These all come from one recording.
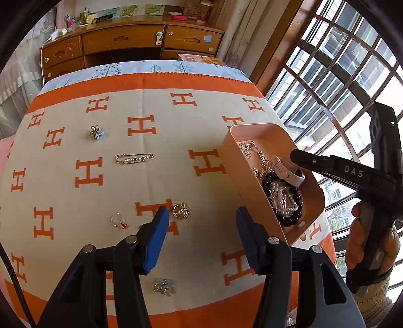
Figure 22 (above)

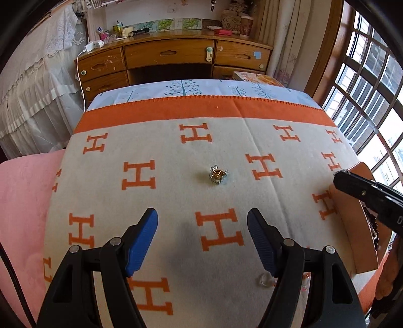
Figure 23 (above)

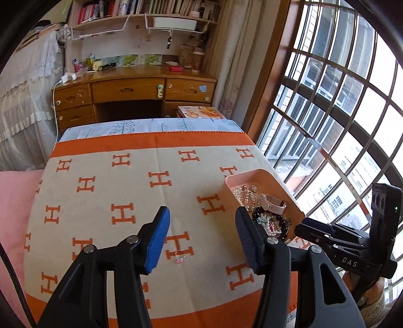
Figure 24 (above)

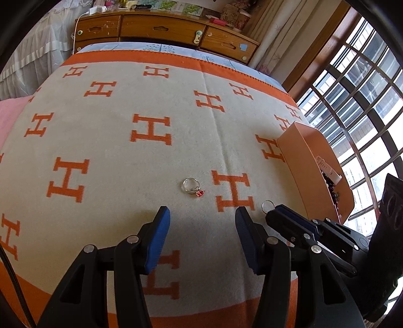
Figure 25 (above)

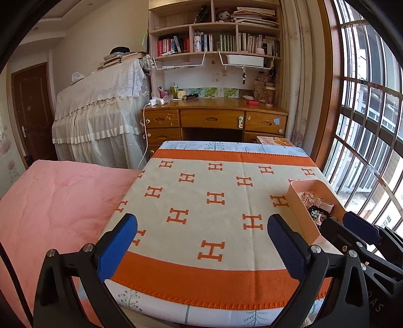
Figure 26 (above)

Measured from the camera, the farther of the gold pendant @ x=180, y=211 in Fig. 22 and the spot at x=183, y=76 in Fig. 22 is the spot at x=183, y=76 in Fig. 22.
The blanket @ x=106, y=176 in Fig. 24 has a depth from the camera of 302 mm.
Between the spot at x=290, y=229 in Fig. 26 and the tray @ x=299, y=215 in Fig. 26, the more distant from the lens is the tray @ x=299, y=215 in Fig. 26.
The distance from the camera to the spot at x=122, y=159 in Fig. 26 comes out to 1368 mm.
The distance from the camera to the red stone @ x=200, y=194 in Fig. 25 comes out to 146 mm.
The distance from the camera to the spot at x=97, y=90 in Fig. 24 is 735 mm.
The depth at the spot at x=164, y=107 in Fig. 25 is 190 mm.
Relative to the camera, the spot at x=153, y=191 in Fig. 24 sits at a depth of 303 mm.
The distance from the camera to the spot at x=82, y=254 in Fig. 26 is 57 mm.
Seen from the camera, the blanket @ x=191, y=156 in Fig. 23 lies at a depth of 212 mm.
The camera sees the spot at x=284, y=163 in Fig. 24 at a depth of 847 mm.
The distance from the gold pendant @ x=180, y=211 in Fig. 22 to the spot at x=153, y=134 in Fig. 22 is 124 mm.
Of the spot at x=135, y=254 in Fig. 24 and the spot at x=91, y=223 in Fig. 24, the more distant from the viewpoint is the spot at x=91, y=223 in Fig. 24.
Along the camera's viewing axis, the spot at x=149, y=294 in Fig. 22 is 127 mm out.
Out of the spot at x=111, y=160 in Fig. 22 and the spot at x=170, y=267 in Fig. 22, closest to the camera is the spot at x=170, y=267 in Fig. 22.
